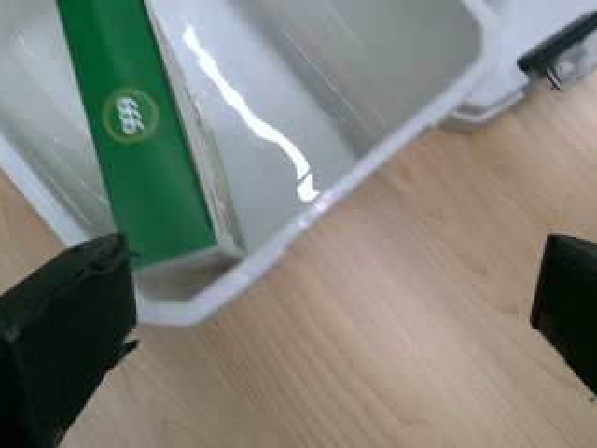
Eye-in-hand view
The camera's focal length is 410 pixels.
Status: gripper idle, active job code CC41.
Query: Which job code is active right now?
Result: Job code CC41
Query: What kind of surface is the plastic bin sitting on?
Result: It is sitting on a light brown surface with a wood-grain look.
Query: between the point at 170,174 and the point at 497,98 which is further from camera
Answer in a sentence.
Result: Comparing the point at 497,98 and the point at 170,174, the more distant object is the point at 497,98.
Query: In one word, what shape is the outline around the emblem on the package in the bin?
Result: Circle
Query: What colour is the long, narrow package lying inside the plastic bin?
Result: The long, narrow package is green.
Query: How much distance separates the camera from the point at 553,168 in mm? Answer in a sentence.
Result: Looking through the camera, the point at 553,168 is about 291 mm away.
